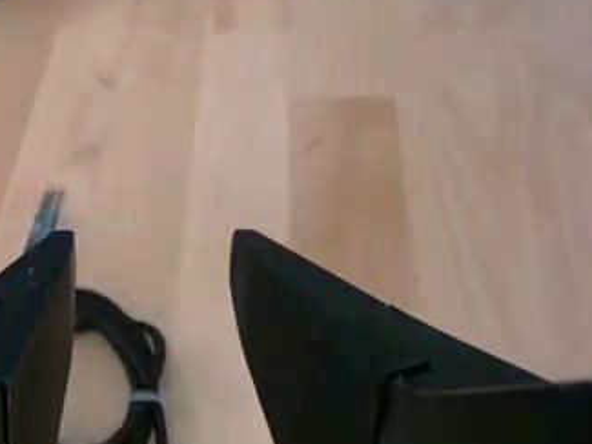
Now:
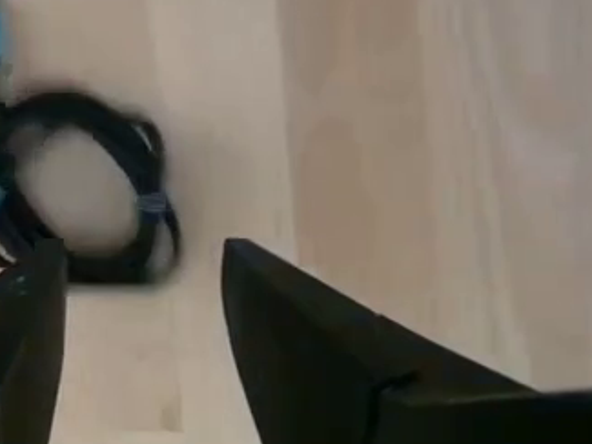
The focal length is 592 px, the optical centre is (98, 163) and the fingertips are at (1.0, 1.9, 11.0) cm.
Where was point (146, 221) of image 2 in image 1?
[134, 413]
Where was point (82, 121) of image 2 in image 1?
[102, 325]
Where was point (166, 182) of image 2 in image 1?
[163, 388]
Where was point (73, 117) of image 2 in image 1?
[96, 321]
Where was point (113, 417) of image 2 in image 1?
out of view
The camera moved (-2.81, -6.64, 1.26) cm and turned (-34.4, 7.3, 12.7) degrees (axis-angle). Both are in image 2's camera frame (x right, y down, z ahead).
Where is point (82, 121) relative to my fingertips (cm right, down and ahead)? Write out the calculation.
In image 1: (102, 325)
Lens distortion: small
With the camera's turn undone = (102, 325) rotated by (34.4, -7.3, -12.7) degrees = (19, -36)
Parallax in y = -36 - 121 = -157 px
Pixels from centre = -36 - 163 = -199 px
Depth = (focal length · move down - pixels from centre · move ahead) / parallax = (592 · (-6.64) - (-199) · 1.26) / (-157) = (-3930.88 - (-250.74)) / (-157) = -3680.14 / (-157) = 23.4 cm
Right of the camera = (x - centre x) · depth / focal length = (82 - 98) · 23.4 / 592 = -0.6 cm
Down from the camera = (y - centre y) · depth / focal length = (121 - 163) · 23.4 / 592 = -1.7 cm
From the fingertips = (right, down, depth) - fingertips = (-0.6, -1.7, 23.4) - (1.0, 1.9, 11.0) = (-1.6, -3.6, 12.4) cm
Would the fingertips close on that exact spot? no
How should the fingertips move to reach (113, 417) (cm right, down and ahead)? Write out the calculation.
In image 1: out of view, so can't triangulate
Depth by eye ≈ 23.6 cm
Right of the camera = (x - centre x) · depth / focal length = (113 - 98) · 23.6 / 592 = 0.6 cm
Down from the camera = (y - centre y) · depth / focal length = (417 - 163) · 23.6 / 592 = 10.1 cm
From the fingertips = (right, down, depth) - fingertips = (0.6, 10.1, 23.6) - (1.0, 1.9, 11.0) = (-0.4, 8.2, 12.6) cm
Would the fingertips close on that exact spot? no
